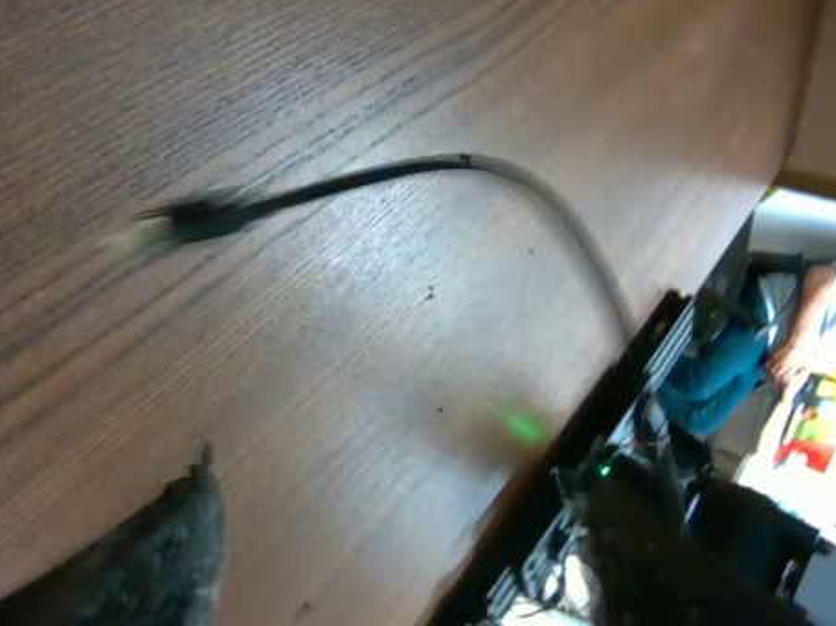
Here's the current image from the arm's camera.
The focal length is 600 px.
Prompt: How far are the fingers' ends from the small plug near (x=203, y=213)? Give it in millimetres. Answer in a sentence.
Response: Distance from the claw tips to the small plug near (x=203, y=213) is estimated at 121 millimetres.

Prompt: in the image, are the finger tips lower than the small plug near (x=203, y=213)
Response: Yes.

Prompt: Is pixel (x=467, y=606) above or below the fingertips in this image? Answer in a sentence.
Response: Pixel (x=467, y=606) appears below the fingertips in the image.

